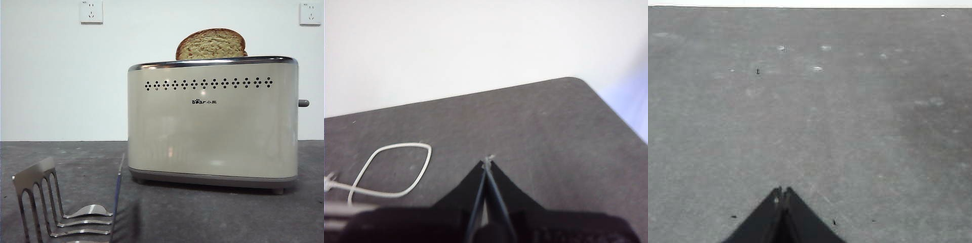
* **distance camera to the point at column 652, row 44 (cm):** 53.9
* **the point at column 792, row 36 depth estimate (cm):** 58.6
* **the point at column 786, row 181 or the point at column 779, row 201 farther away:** point at column 786, row 181
